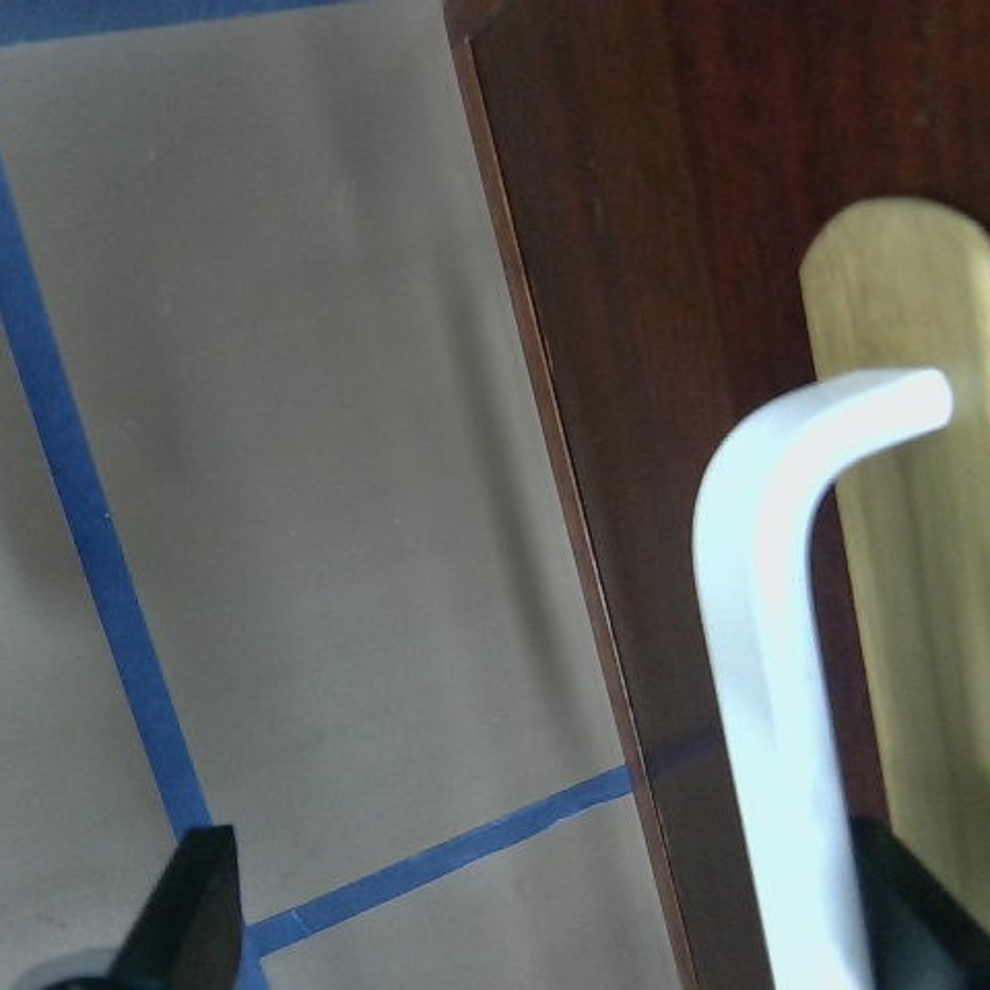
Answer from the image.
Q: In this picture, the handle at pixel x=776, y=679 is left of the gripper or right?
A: Right, no doubt.
